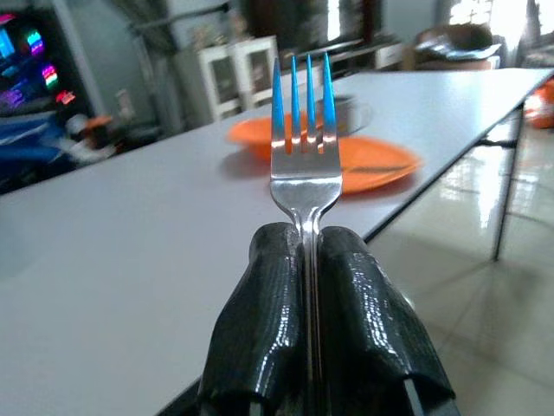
Operator: Camera-to-fork seen at (305, 138) range?
Robot: The camera is 14cm from the fork seen at (305, 138).
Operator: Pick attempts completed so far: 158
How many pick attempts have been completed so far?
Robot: 158 pick attempts
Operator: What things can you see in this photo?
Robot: Fork, black gripper fingers, orange plate, bowl, cup, table, chairs, floor
Operator: the spot at (409, 153) further from lens than the spot at (51, 158)
(yes/no)
Robot: no
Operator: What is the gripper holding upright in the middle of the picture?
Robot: It is holding a metal fork.
Operator: what depth is the spot at (326, 270) at
Robot: Its depth is about 7cm.
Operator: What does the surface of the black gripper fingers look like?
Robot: The black fingers look shiny, with fine ridges that catch the light.
Operator: Say the depth of the spot at (284, 149).
Robot: Its depth is about 13cm.
